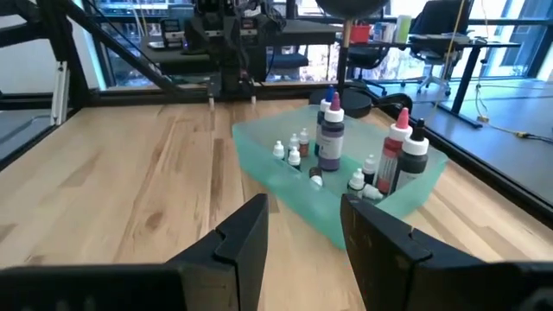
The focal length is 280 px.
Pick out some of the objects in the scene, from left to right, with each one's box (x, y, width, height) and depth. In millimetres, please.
1. teal plastic tray: [232, 105, 216, 144], 471 mm
2. small white-capped dropper bottle: [273, 141, 12, 19], 421 mm
3. small white-capped dropper bottle: [288, 133, 12, 22], 454 mm
4. small white-capped dropper bottle: [299, 128, 10, 29], 483 mm
5. blue paint bottle: [315, 86, 19, 70], 432 mm
6. purple paint bottle: [318, 92, 27, 79], 409 mm
7. small white-capped dropper bottle: [347, 168, 18, 31], 367 mm
8. small white-capped dropper bottle: [362, 184, 22, 16], 372 mm
9. red paint bottle: [377, 108, 35, 86], 354 mm
10. black paint bottle: [391, 119, 38, 74], 330 mm
11. black office chair: [401, 0, 71, 96], 2716 mm

